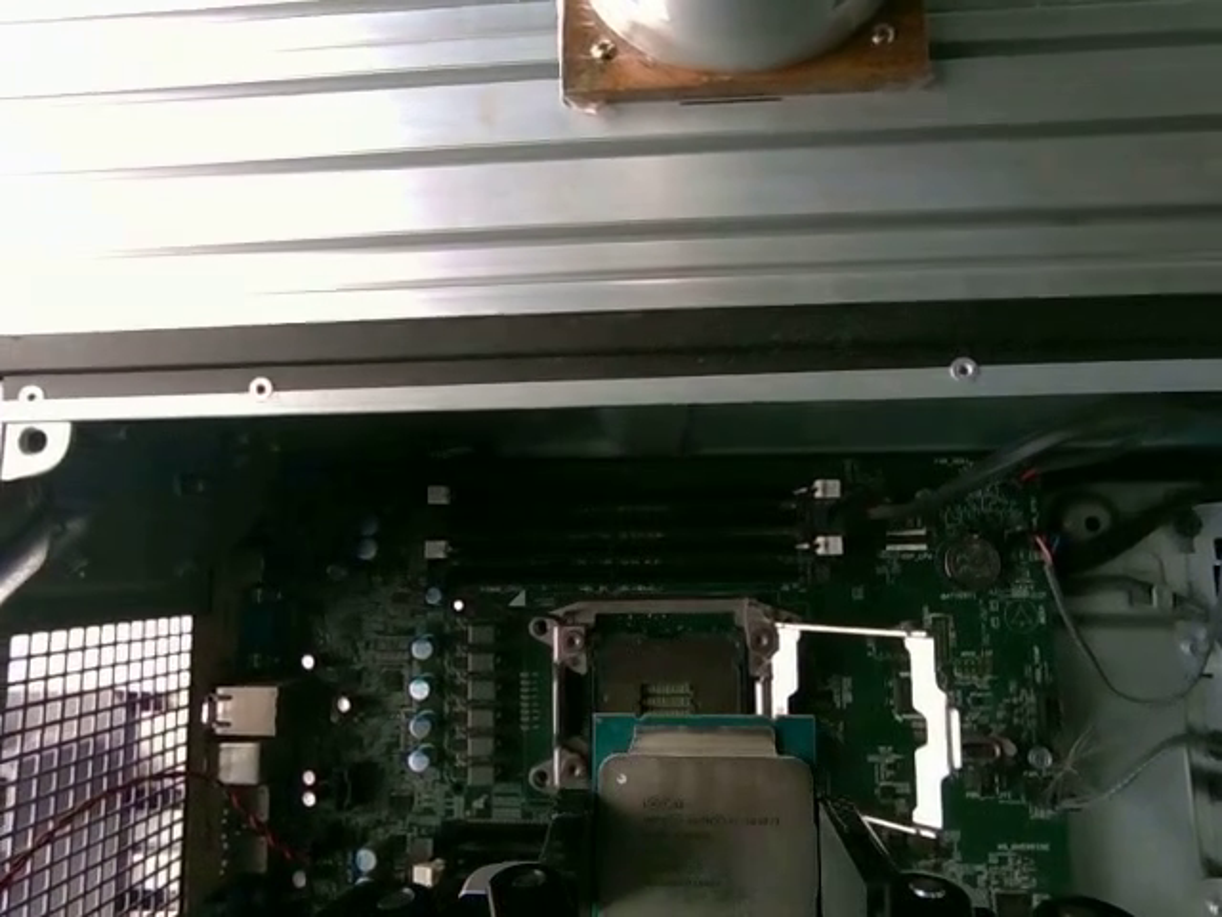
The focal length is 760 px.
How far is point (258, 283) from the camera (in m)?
0.333
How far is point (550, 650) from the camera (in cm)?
28.7
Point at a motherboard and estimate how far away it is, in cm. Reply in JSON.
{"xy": [468, 619], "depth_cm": 29.1}
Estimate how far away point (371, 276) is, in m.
0.330
